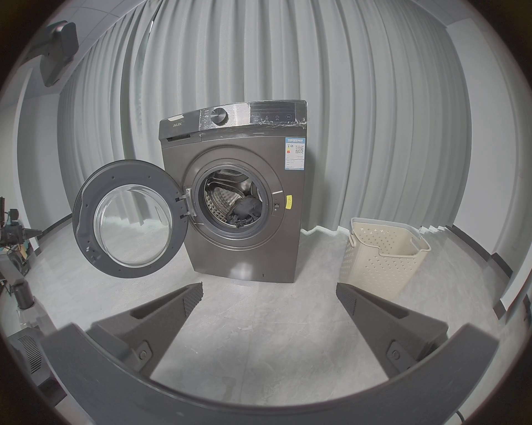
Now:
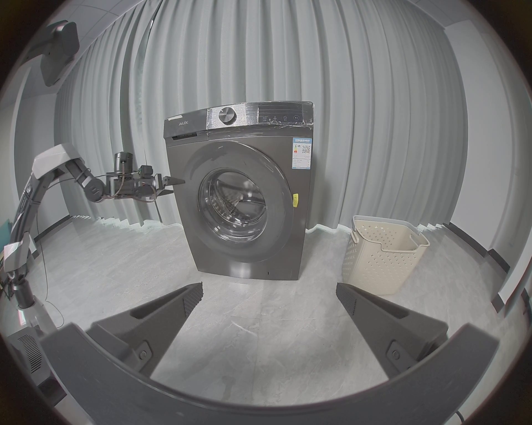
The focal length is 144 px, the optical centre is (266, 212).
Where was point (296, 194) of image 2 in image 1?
[289, 196]
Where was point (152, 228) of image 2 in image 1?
[152, 227]
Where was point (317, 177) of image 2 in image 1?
[316, 178]
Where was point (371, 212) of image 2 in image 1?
[373, 214]
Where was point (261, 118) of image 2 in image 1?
[253, 118]
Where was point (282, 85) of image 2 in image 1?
[280, 84]
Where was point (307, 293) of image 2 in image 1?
[302, 296]
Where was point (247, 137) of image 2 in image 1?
[239, 138]
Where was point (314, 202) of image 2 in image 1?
[313, 203]
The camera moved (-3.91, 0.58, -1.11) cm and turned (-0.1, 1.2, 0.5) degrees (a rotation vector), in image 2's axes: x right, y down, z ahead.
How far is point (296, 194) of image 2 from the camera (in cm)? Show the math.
Match in image 1: (289, 196)
Lens distortion: small
Corrected for the turn = (289, 196) rotated by (0.1, -1.2, -0.5) degrees = (286, 196)
Shift in x = 286 - 296 = -10 px
Pixels from centre = 286 - 266 = 20 px
Depth = (focal length * move right - pixels from centre * move ahead) / shift = (144 * (-3.91) - 20 * (-1.11)) / (-10) = (-563.04 - (-22.2)) / (-10) = -540.84 / (-10) = 54.1 cm
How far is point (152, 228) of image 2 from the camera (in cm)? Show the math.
Match in image 1: (152, 227)
Lens distortion: too large to triangulate
Depth ~ 129.0 cm
